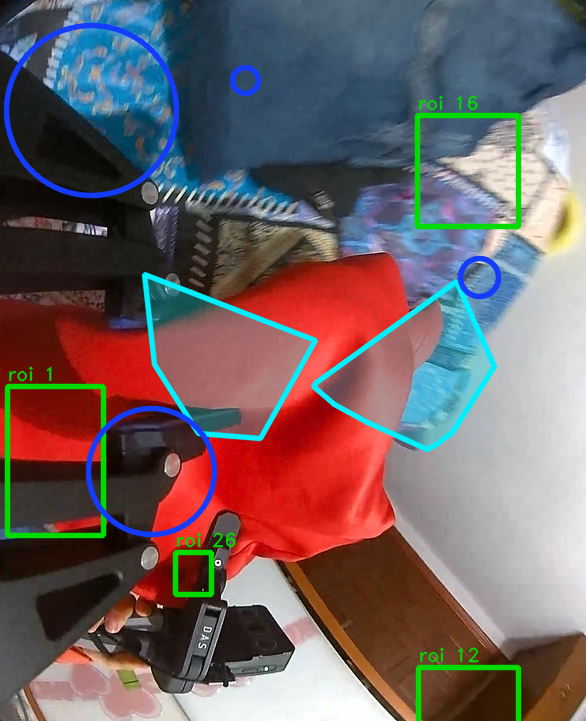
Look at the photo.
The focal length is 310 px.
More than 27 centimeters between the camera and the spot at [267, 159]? No
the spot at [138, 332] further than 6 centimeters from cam Yes
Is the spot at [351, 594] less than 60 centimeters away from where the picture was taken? No
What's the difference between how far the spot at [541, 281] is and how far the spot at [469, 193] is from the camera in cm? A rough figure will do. Approximately 56 centimeters
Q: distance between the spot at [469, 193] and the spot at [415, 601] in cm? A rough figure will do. Approximately 215 centimeters
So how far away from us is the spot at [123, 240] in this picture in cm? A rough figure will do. Approximately 6 centimeters
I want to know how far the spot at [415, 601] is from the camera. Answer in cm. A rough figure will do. Approximately 141 centimeters
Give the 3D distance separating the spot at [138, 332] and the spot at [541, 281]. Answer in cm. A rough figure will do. Approximately 130 centimeters
